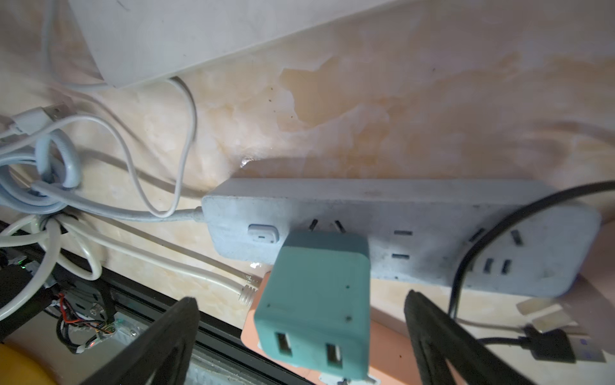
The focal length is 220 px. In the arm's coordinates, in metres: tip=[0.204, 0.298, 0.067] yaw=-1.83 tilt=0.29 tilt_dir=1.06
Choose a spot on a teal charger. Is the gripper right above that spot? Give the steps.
Teal charger: pixel (312, 310)
Spot straight below the gripper: (303, 311)
Error right in the image ~ 0.007 m
Error up in the image ~ 0.019 m
Image right, in the arm's axes = (cos(yaw), sin(yaw)) = (cos(-1.83), sin(-1.83)) = (-0.256, -0.967)
Image up, in the arm's axes = (-sin(yaw), cos(yaw)) = (0.967, -0.256)
Move = error right * image right + error up * image up = 0.007 * (-0.256, -0.967) + 0.019 * (0.967, -0.256) = (0.017, -0.012) m
Goal = tip + move = (0.204, 0.298) + (0.017, -0.012) = (0.221, 0.286) m
Distance to move = sqrt(0.017**2 + (-0.012)**2) = 0.021 m
Lined up (within 0.02 m)? 0.021 >= 0.02, so no
